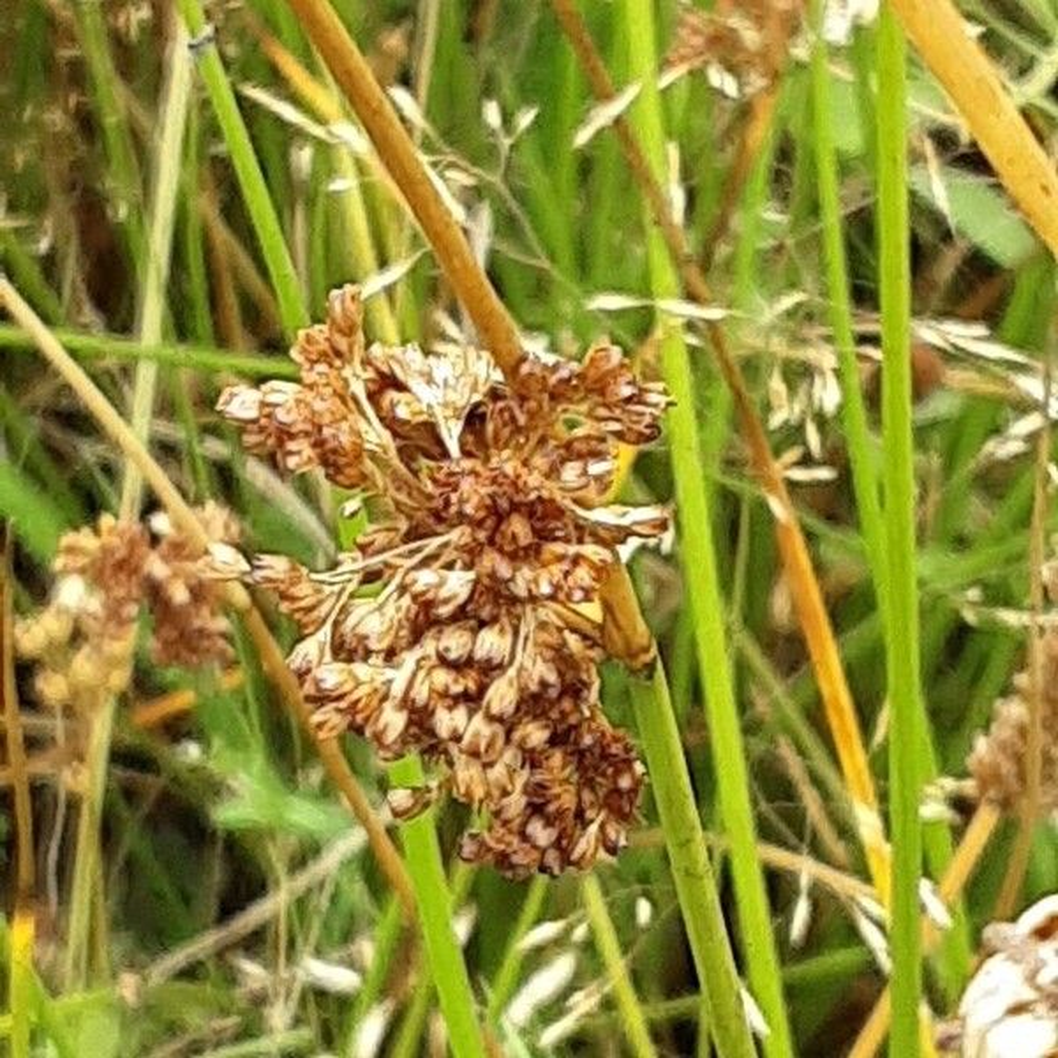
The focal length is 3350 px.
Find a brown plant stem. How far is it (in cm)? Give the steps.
Pixel: (1035, 681)
Endpoints: (1004, 919), (1046, 364)
Size in pixels = sqrt((1046 - 1004)^2 + (919 - 364)^2) = 557 px
True size: about 4.5 cm
Depth = focal length * true size / size in pixels = 3350 * 4.5 / 557 = 27.1 cm
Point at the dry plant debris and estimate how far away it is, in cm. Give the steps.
Pixel: (468, 573)
Endpoints: (351, 288), (547, 870)
Size in pixels = sqrt((547 - 351)^2 + (870 - 288)^2) = 614 px
True size: about 3.8 cm
Depth = focal length * true size / size in pixels = 3350 * 3.8 / 614 = 20.7 cm
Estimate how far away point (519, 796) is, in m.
0.21
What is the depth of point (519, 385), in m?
0.20
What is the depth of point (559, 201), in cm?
38.3
